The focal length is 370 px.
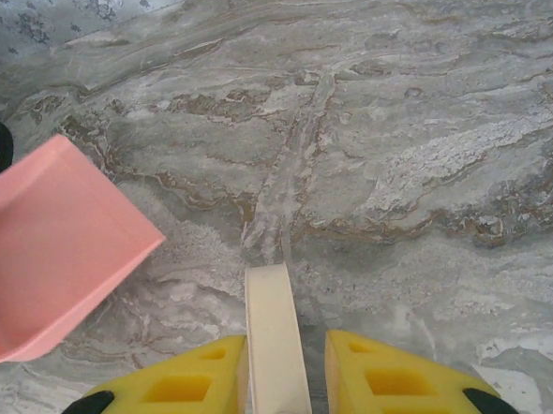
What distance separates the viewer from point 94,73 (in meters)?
0.492

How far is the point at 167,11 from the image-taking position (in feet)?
1.665

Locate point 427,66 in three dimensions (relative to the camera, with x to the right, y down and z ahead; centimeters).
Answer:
(13.6, -12.6, 32.7)

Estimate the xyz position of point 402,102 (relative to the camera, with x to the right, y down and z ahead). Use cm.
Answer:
(11.0, -9.1, 31.7)

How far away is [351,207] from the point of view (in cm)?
28.7

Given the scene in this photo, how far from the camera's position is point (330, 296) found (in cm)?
26.1

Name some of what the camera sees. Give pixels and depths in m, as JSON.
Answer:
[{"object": "cream brush", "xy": [273, 324], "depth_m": 0.159}]

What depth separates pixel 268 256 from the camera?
290mm

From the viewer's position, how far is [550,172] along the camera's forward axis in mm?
251

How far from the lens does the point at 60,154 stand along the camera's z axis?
11.45 inches

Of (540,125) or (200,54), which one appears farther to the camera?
(200,54)

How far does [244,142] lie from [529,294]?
25.7cm

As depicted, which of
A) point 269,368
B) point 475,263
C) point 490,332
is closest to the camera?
point 269,368

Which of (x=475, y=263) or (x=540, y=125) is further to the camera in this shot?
(x=540, y=125)

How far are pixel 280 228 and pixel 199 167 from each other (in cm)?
11.2

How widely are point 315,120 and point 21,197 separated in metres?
0.254

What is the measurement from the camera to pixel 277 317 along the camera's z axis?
0.161m

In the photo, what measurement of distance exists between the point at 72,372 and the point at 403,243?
0.282 meters
